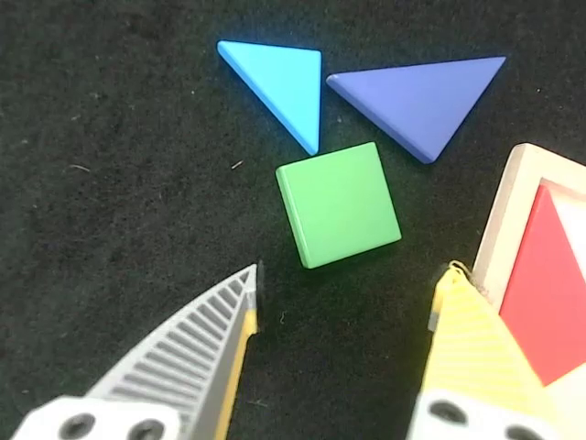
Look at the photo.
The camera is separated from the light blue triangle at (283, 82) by 0.136 metres.
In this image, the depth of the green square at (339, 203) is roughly 0.139 metres.
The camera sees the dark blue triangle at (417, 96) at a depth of 0.144 metres.
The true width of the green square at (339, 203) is 0.035 metres.
